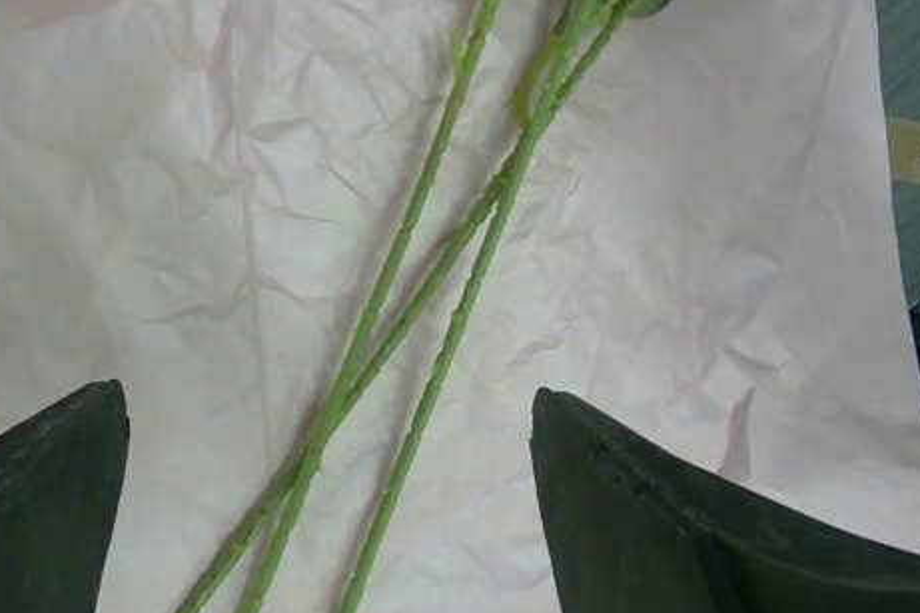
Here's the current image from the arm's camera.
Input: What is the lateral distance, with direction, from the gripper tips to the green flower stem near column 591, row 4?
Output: It comes to 8.6 cm right.
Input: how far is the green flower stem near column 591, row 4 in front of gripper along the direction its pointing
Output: I'd say 17.3 cm.
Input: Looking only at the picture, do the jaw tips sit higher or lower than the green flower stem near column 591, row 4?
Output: The jaw tips are lower in the picture.
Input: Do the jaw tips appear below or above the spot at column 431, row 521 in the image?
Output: In the image, the jaw tips are above the spot at column 431, row 521.
